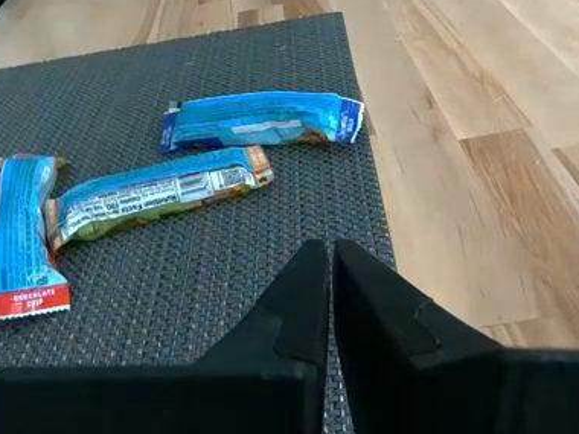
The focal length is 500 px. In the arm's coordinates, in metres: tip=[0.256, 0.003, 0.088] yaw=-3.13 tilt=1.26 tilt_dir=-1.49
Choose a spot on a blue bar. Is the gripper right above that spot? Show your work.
Blue bar: pixel (261, 122)
Spot straight below the gripper: below the image
Offset right in the image ≈ -0.035 m
Offset up in the image ≈ 0.177 m
Image right, in the arm's axes = (cos(yaw), sin(yaw)) = (cos(-3.13), sin(-3.13)) = (-1.000, -0.012)
Image up, in the arm's axes = (-sin(yaw), cos(yaw)) = (0.012, -1.000)
Move = offset right * image right + offset up * image up = -0.035 * (-1.000, -0.012) + 0.177 * (0.012, -1.000) = (0.037, -0.177) m
New position = tip + move = (0.256, 0.003) + (0.037, -0.177) = (0.293, -0.174) m
Distance to move = sqrt(0.037^2 + (-0.177)^2) = 0.181 m
Lined up (within 0.02 m)? 0.181 >= 0.02, so no
